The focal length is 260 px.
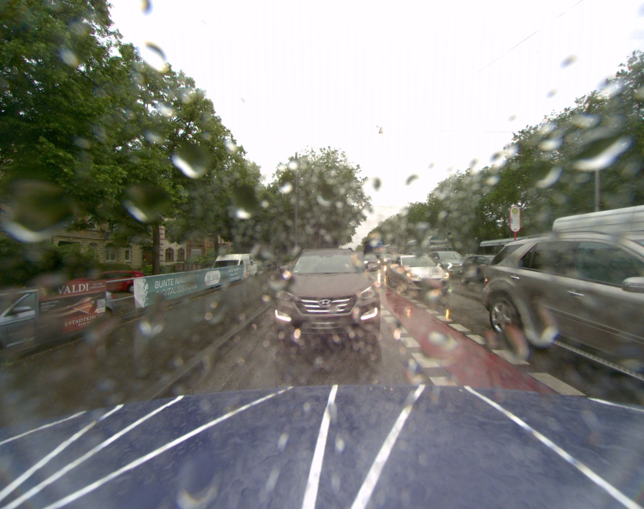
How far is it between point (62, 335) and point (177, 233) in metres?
27.4

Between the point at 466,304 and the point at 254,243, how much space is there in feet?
117

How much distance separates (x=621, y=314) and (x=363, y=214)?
46.0m

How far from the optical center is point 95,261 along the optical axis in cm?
2166

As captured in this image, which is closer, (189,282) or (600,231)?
(600,231)

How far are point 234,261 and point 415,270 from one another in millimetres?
13511

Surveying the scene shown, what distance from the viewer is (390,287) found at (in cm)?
1225

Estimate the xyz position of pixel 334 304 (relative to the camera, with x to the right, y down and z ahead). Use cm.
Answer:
(21, 77, 394)

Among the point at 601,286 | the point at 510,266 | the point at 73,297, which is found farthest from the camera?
the point at 73,297

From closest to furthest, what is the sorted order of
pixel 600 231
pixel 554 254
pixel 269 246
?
1. pixel 554 254
2. pixel 600 231
3. pixel 269 246

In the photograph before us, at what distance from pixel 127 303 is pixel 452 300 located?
29.8 feet

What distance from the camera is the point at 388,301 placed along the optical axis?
876 cm

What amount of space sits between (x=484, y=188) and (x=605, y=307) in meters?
60.2

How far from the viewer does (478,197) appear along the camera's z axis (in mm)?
52778

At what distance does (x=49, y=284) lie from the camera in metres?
18.6

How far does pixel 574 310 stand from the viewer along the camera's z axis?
289 centimetres

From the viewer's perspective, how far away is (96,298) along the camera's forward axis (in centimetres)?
519

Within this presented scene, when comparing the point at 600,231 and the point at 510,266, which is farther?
the point at 600,231

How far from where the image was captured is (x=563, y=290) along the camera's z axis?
10.3ft

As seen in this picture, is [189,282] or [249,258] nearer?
[189,282]

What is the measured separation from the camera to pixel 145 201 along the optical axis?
13.3m

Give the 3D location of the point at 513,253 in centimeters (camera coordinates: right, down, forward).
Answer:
(337, -1, 433)

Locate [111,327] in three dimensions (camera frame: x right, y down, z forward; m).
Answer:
(-4.29, 1.50, 5.54)
